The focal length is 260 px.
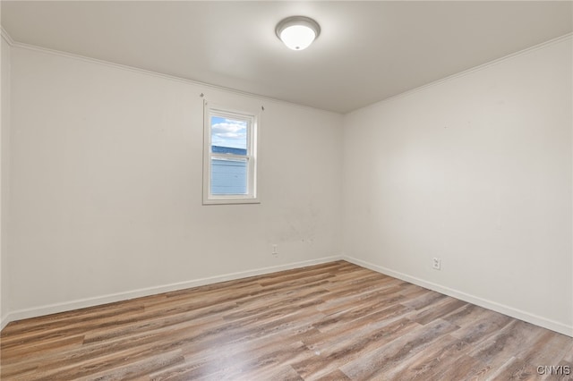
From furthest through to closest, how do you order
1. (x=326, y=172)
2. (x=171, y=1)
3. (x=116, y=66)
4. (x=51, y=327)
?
(x=326, y=172), (x=116, y=66), (x=51, y=327), (x=171, y=1)

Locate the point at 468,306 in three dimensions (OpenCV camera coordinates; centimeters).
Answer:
(193, 123, 275)

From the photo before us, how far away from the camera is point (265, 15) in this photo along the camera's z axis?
202 cm

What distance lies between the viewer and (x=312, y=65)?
2799 mm

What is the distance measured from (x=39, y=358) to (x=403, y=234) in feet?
12.6

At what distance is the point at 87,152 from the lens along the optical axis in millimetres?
2680

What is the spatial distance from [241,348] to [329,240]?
2671mm

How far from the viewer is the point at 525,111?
2469 mm

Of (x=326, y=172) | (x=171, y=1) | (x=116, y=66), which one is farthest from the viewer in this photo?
(x=326, y=172)

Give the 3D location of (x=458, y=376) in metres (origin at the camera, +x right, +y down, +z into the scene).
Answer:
(1.14, 1.23, 1.71)

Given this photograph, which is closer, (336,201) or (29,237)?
(29,237)

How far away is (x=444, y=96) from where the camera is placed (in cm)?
310

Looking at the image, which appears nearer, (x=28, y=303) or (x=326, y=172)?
(x=28, y=303)

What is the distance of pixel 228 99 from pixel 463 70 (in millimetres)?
2783

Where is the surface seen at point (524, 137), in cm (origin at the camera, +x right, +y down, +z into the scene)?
(227, -51, 247)

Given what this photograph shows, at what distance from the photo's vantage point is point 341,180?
15.0 feet

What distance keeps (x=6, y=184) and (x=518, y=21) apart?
14.8ft

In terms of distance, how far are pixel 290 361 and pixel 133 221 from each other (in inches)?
87.0

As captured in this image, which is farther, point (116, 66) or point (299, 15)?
point (116, 66)

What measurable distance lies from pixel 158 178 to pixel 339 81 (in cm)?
247

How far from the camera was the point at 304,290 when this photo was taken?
3.15 m

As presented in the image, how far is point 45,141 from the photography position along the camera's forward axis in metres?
2.51

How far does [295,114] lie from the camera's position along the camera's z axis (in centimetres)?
404
